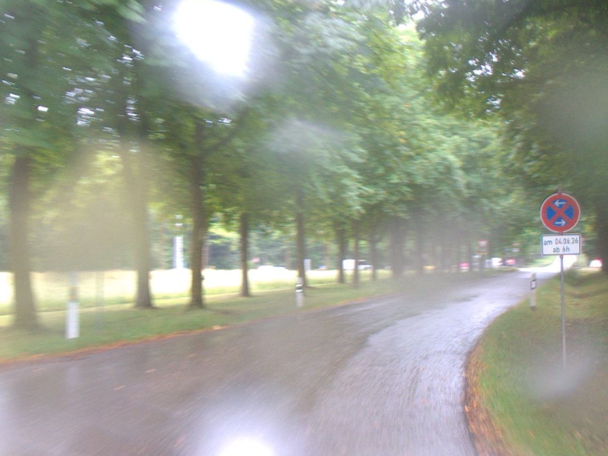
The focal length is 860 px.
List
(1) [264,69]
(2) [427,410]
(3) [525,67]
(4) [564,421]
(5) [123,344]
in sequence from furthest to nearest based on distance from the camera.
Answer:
(1) [264,69] > (3) [525,67] > (5) [123,344] > (4) [564,421] > (2) [427,410]

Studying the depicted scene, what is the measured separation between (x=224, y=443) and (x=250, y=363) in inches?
203

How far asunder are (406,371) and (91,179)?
87.9 ft

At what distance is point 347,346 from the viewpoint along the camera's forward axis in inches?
564

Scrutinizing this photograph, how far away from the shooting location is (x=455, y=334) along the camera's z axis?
55.8ft

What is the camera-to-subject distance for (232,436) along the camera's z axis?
7.19 metres

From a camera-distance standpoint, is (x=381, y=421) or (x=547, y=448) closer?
(x=547, y=448)

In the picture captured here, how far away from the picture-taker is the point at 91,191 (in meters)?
35.9

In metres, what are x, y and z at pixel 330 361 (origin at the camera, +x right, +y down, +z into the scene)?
(0.38, 1.84, 12.42)

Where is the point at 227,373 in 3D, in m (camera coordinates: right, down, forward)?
(-0.96, 1.75, 10.70)

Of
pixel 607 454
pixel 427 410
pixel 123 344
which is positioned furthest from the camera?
pixel 123 344

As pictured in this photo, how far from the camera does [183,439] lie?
6912mm

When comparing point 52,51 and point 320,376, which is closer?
point 320,376

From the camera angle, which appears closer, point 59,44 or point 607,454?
point 607,454

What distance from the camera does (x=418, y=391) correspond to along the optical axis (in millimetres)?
9941

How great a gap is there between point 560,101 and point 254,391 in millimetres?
20671

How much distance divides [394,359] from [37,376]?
5.32 m

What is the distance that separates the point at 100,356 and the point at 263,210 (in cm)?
2501

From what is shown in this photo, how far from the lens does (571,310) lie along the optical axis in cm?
2870

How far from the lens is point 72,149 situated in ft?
96.6

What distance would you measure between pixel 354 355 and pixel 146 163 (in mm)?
20588

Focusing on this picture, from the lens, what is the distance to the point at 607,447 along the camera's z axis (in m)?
8.68

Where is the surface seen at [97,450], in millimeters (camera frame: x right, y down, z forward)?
(-1574, 1622, 6418)
